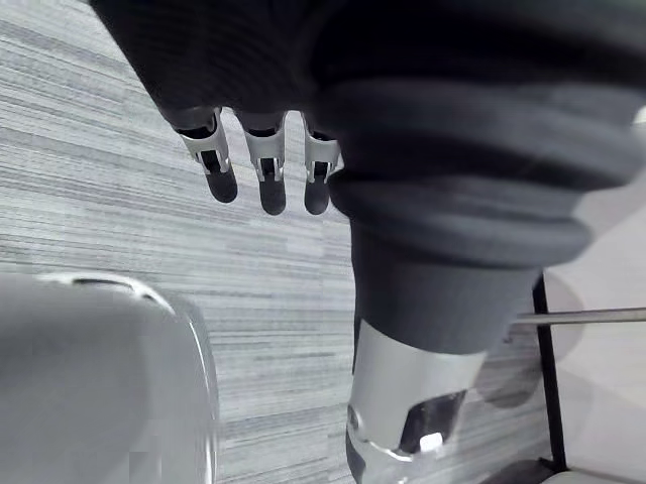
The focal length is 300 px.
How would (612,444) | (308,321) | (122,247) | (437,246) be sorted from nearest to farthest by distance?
(437,246), (122,247), (308,321), (612,444)

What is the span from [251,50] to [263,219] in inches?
23.29

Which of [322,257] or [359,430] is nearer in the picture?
[359,430]

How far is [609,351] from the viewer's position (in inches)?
42.44

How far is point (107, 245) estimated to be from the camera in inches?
18.88

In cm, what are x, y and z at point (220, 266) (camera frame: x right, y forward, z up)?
(-20.6, 57.3, -2.9)

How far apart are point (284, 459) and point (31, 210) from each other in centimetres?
59.1

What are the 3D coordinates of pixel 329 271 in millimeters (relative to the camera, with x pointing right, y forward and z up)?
(-1, 715, -48)

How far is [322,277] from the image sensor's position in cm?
70.1

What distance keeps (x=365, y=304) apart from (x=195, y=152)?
4.36 inches

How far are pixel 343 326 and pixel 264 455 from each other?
29.3cm

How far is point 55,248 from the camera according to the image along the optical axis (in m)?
0.44

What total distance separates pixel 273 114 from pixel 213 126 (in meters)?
0.04

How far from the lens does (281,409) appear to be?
0.60 metres

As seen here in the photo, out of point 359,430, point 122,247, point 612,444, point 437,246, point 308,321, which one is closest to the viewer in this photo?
point 437,246

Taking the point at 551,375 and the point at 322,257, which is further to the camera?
the point at 551,375

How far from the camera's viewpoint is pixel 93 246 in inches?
18.47

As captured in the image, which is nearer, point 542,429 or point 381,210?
point 381,210

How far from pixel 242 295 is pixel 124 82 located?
1.406ft

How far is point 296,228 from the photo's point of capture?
682 millimetres

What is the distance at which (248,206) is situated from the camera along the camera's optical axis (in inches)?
24.58

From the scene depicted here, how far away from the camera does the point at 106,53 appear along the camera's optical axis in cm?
52.3

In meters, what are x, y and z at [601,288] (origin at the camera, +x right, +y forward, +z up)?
(0.985, 1.105, -0.137)
